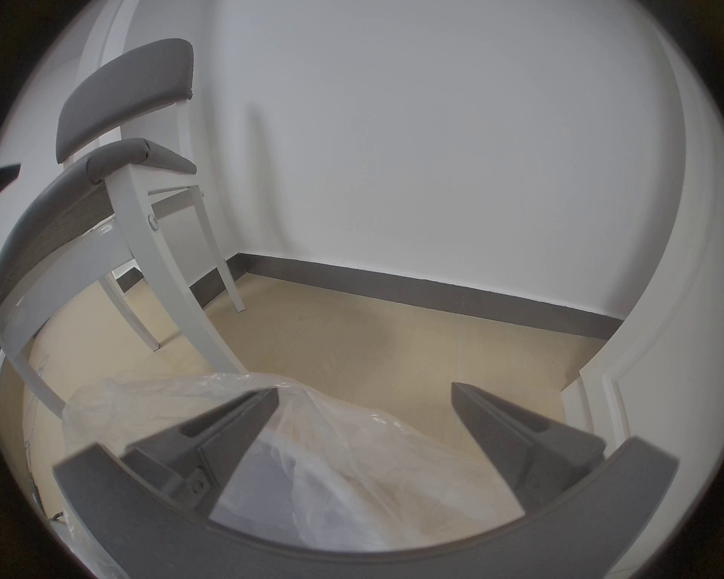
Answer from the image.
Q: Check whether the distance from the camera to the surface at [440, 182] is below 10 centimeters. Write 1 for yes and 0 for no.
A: 0
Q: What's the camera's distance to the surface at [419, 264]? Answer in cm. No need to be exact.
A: 47 centimeters
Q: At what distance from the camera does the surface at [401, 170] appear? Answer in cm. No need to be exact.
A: 36 centimeters
